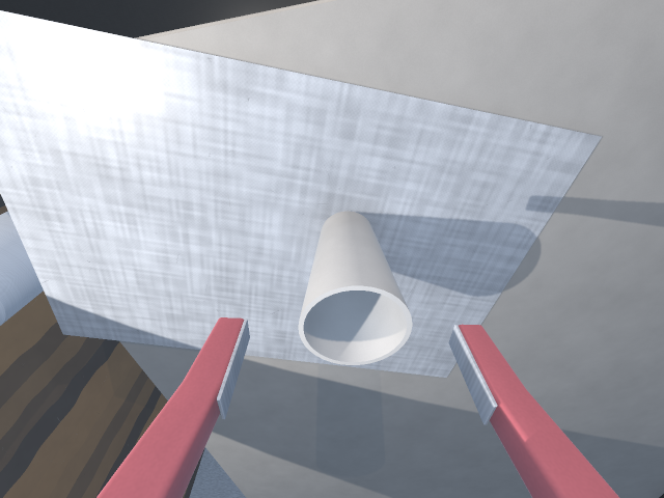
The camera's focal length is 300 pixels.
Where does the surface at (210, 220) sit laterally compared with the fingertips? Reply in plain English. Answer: The left/right gap between the gripper fingers and the surface at (210, 220) measures 11 cm left.
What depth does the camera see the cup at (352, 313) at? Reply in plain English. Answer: Along the camera's viewing axis, the cup at (352, 313) is 22 cm out.
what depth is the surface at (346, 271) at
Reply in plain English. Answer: The distance between the camera and the surface at (346, 271) comes out to 17 cm.
